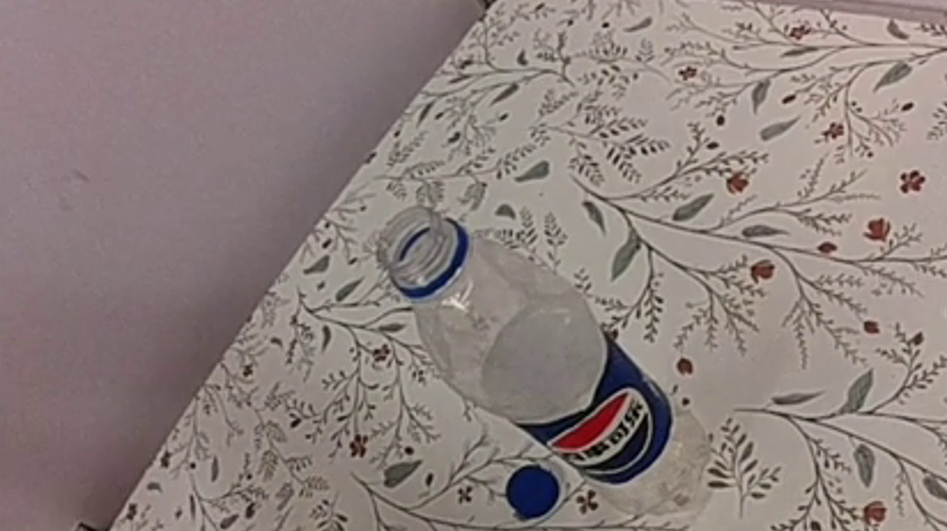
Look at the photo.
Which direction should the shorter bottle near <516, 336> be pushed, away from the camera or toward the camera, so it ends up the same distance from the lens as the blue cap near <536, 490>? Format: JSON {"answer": "away from the camera"}
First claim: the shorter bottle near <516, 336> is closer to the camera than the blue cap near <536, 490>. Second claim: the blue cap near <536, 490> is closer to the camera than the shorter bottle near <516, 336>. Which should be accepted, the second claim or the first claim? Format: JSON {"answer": "the first claim"}
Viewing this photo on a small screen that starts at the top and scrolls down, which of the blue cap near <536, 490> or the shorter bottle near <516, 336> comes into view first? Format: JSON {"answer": "the shorter bottle"}
